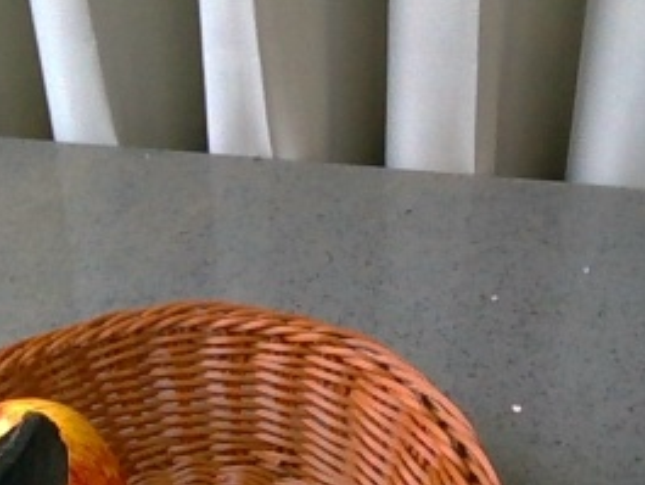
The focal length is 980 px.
How far away does the surface at (400, 23) sit from the point where this was shot? Tell me briefly.
=> The surface at (400, 23) sits about 63.9 cm away.
How far away does the surface at (363, 45) sit from the point where this was shot? Tell me briefly.
=> The surface at (363, 45) sits about 67.9 cm away.
How far away does the surface at (49, 110) sit from the point where this was shot? Tell me briefly.
=> The surface at (49, 110) sits about 76.1 cm away.
How far away does the surface at (346, 103) sit from the point where this was shot? Tell me briefly.
=> The surface at (346, 103) sits about 69.6 cm away.
